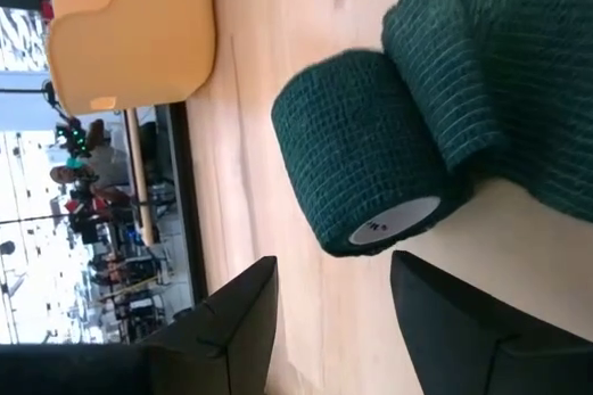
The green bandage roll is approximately 0.042 m in width.
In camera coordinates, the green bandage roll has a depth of 0.099 m.
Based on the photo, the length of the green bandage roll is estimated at 0.059 m.
